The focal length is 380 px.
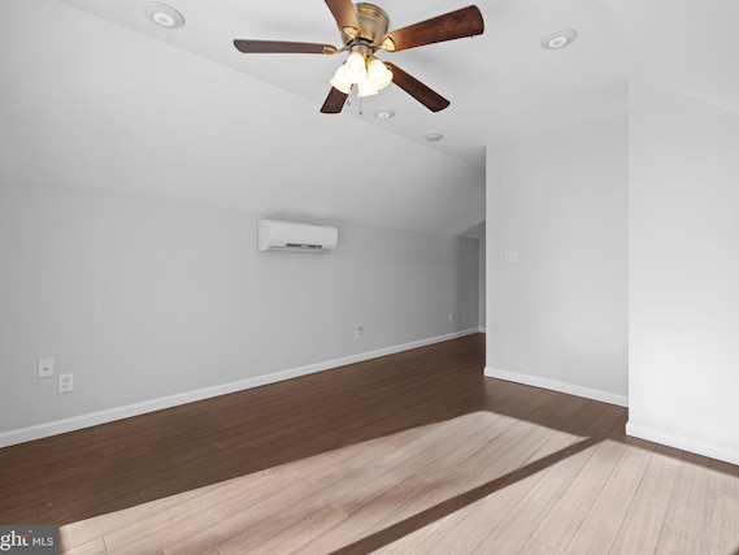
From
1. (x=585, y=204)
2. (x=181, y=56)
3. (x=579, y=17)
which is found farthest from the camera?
(x=585, y=204)

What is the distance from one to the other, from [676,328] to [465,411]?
162 cm

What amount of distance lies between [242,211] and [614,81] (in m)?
3.35

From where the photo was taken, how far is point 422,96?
220 centimetres

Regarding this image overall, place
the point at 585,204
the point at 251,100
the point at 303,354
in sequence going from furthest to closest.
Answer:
the point at 303,354, the point at 585,204, the point at 251,100

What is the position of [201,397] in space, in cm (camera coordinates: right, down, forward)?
(-153, 109, 350)

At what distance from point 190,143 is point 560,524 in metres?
3.43

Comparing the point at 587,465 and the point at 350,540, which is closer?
the point at 350,540

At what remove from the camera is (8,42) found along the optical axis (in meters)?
2.06

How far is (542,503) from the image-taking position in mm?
1871

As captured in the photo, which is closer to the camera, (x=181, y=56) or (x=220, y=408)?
(x=181, y=56)

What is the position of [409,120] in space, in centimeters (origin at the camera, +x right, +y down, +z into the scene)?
(38, -145, 345)

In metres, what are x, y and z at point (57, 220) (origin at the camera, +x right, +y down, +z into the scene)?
(-2.25, -0.42, 2.82)

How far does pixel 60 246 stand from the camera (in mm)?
2826

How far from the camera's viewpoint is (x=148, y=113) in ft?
8.74

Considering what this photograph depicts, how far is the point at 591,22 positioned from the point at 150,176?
10.5 feet

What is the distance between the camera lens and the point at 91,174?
2.87m

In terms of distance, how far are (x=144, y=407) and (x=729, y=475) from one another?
4.08m

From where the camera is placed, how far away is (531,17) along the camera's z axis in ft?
6.58

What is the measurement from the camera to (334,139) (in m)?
3.54

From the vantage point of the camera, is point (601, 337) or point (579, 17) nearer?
point (579, 17)

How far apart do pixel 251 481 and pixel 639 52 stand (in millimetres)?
3375

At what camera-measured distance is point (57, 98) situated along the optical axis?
7.81ft
